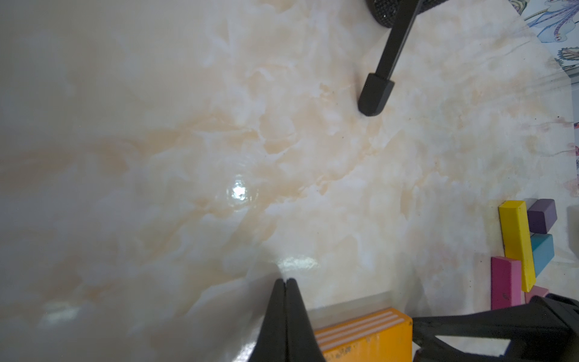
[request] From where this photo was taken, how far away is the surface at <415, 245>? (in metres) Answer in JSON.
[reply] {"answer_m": 0.152}
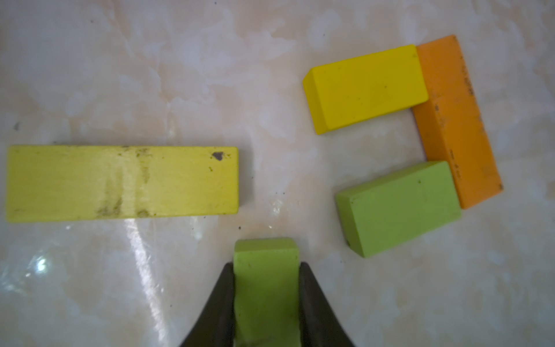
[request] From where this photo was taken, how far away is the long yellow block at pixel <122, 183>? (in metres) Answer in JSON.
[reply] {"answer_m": 0.080}
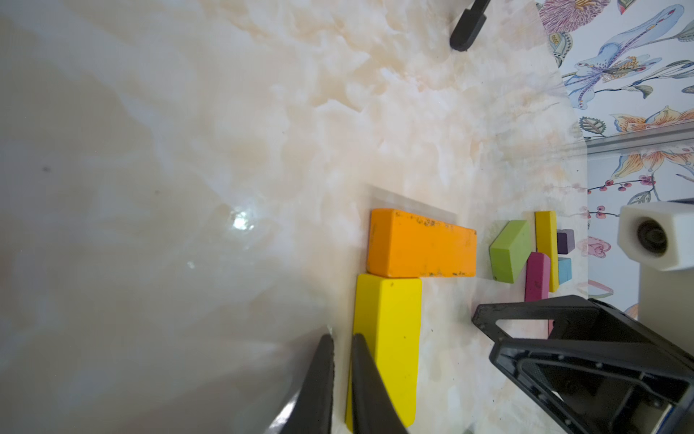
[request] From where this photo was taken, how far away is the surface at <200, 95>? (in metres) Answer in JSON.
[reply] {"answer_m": 0.072}
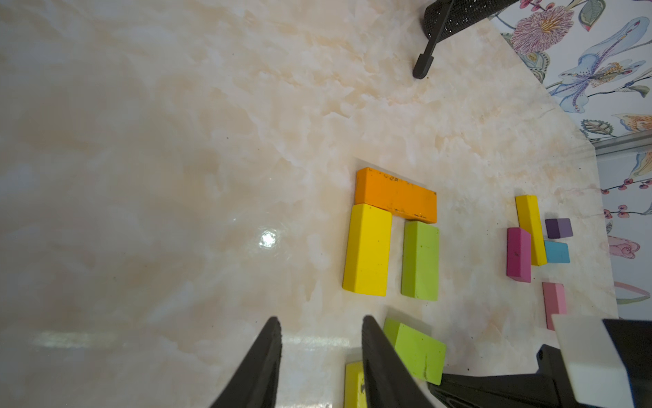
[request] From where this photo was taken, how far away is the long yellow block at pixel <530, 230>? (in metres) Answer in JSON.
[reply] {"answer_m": 0.320}
